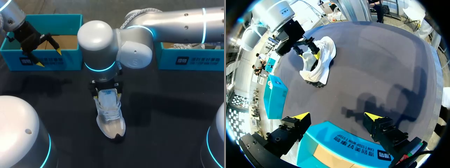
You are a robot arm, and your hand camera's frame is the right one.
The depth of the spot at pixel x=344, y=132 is 0.237m.
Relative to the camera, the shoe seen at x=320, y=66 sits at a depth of 0.297m.
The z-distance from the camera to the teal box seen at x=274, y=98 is 0.392m.
